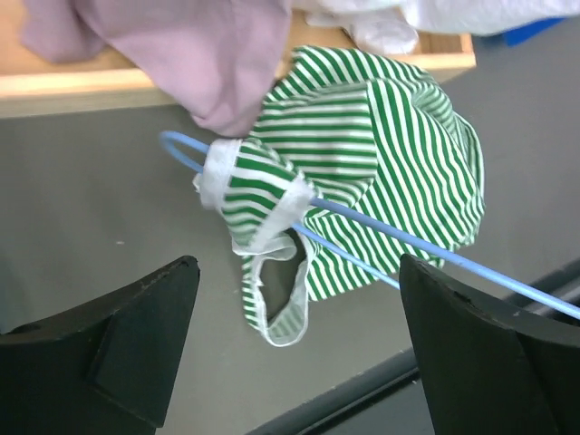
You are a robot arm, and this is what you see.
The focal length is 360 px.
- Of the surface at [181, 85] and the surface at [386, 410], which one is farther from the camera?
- The surface at [386, 410].
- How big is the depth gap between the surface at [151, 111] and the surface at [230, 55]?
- 2.3 inches.
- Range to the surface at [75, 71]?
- 12.1 inches.
